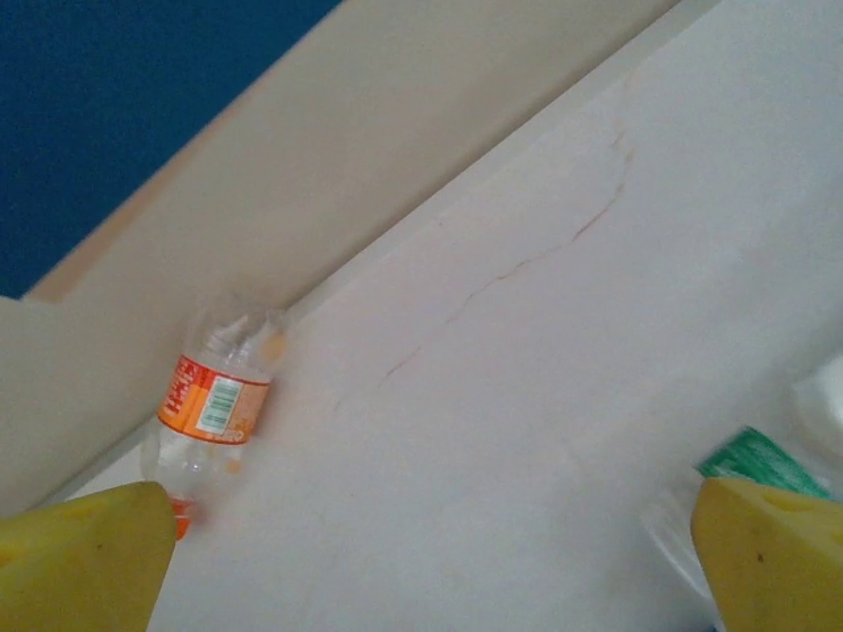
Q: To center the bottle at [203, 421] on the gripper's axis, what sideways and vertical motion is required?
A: Left: 13.1 cm, then down: 11.5 cm.
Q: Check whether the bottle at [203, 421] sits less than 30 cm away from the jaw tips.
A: Yep.
